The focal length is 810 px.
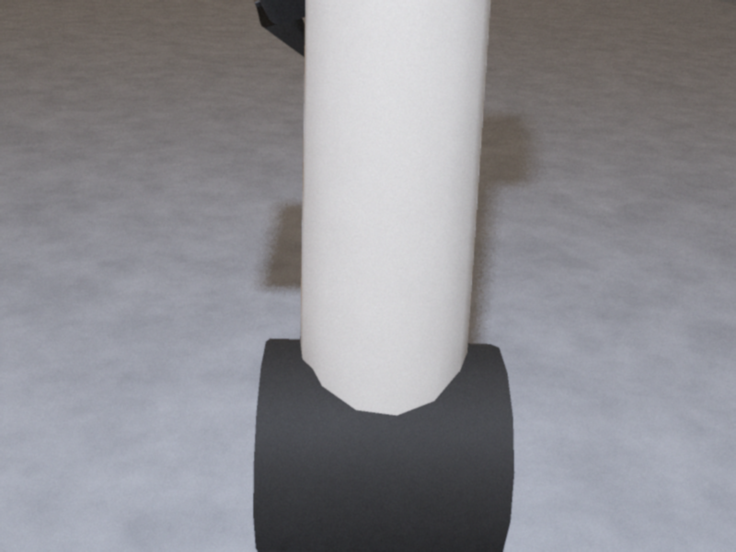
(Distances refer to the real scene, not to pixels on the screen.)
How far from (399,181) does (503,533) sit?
14.3 centimetres

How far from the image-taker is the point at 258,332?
0.75 meters

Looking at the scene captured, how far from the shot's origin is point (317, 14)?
292 mm

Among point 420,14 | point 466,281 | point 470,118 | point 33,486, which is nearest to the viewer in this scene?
point 420,14

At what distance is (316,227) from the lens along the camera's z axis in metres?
0.31

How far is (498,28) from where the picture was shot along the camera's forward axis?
8.985 ft

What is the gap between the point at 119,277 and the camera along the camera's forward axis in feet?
2.79

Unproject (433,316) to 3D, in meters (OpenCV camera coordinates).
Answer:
(0.025, 0.015, 0.306)

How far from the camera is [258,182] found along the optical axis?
1.15 meters

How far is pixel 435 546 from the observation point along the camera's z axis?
0.32 m

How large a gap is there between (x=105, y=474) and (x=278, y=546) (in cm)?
28.4

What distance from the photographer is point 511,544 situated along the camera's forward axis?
0.52 m

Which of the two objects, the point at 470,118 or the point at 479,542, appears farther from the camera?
the point at 479,542

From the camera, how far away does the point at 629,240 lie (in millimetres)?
1003

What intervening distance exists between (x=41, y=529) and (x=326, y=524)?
11.09 inches

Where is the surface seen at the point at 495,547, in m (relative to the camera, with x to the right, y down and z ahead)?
(0.051, 0.108, 0.322)

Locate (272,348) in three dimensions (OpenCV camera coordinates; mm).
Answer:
(-39, 30, 335)

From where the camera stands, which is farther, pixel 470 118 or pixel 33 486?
pixel 33 486

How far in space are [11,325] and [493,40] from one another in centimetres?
204.7

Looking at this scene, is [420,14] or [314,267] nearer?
[420,14]

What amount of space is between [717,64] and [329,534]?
2265 millimetres

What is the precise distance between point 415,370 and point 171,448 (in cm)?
33.6

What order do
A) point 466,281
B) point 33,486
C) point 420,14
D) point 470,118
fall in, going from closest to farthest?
point 420,14 < point 470,118 < point 466,281 < point 33,486
